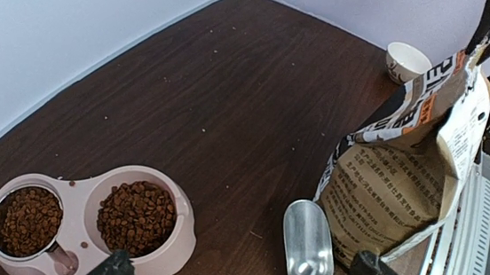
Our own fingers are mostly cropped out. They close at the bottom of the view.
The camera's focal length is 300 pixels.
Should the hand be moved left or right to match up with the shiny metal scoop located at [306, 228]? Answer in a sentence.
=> Relative to my fingers, the shiny metal scoop located at [306, 228] is on my right.
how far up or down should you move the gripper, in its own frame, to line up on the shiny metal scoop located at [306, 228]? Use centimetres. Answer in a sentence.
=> The up/down offset of the shiny metal scoop located at [306, 228] from the tool axis, in the gripper's frame, is 17.3 cm down.
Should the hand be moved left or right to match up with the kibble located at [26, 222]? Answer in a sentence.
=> Relative to my fingers, the kibble located at [26, 222] is on my left.
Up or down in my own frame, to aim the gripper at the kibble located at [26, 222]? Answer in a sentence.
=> In the gripper's own frame, the vertical direction toward the kibble located at [26, 222] is down.
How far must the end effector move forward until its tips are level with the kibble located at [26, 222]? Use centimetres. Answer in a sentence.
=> To be level with the kibble located at [26, 222], the gripper must still advance 14.6 cm.
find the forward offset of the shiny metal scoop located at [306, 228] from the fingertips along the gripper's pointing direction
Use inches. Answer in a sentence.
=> Depth-wise, along the approach, the shiny metal scoop located at [306, 228] lies in front of the fingers by 7.3 in.
